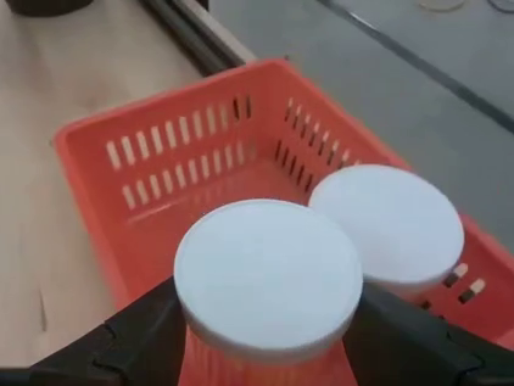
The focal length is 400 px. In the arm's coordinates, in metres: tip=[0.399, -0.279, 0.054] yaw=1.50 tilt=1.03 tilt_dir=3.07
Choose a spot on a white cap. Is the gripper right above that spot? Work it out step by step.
White cap: at (268, 273)
Spot straight below the gripper: (263, 289)
Error right in the image ≈ -0.001 m
Error up in the image ≈ -0.004 m
Image right, in the arm's axes = (cos(yaw), sin(yaw)) = (cos(1.50), sin(1.50)) = (0.071, 0.997)
Image up, in the arm's axes = (-sin(yaw), cos(yaw)) = (-0.997, 0.071)
Move = error right × image right + error up × image up = -0.001 × (0.071, 0.997) + (-0.004) × (-0.997, 0.071) = (0.004, -0.001) m
New position = tip + move = (0.399, -0.279) + (0.004, -0.001) = (0.403, -0.280) m
Length of the move = √(0.004² + (-0.001)²) = 0.004 m
Lined up (within 0.02 m)? 0.004 < 0.02, so yes
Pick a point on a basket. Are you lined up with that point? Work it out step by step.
Basket: at (241, 138)
Spot straight below the gripper: (263, 289)
Error right in the image ≈ -0.003 m
Error up in the image ≈ 0.114 m
Image right, in the arm's axes = (cos(yaw), sin(yaw)) = (cos(1.50), sin(1.50)) = (0.071, 0.997)
Image up, in the arm's axes = (-sin(yaw), cos(yaw)) = (-0.997, 0.071)
Move = error right × image right + error up × image up = -0.003 × (0.071, 0.997) + 0.114 × (-0.997, 0.071) = (-0.114, 0.005) m
New position = tip + move = (0.399, -0.279) + (-0.114, 0.005) = (0.285, -0.274) m
Length of the move = √((-0.114)² + 0.005²) = 0.114 m
Lined up (within 0.02 m)? 0.114 ≥ 0.02, so no
